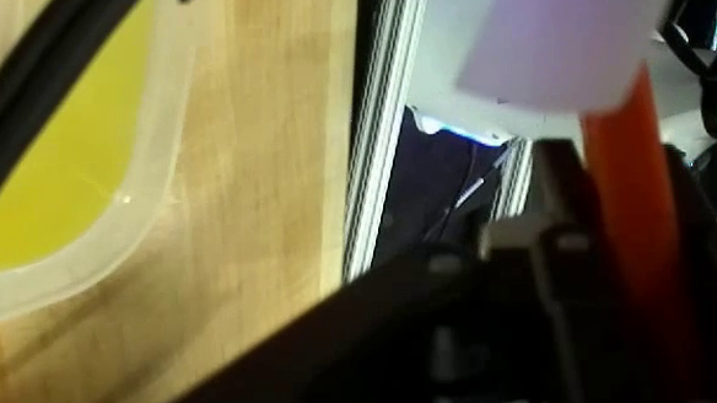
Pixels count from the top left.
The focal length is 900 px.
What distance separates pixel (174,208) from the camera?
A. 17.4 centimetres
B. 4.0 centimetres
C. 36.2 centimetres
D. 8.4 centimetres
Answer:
C. 36.2 centimetres
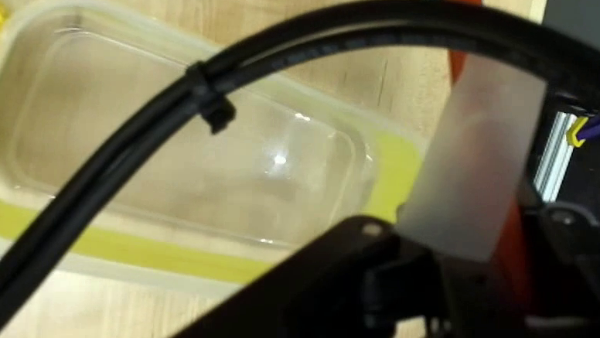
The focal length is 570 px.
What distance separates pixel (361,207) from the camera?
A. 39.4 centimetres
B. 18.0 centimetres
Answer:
A. 39.4 centimetres
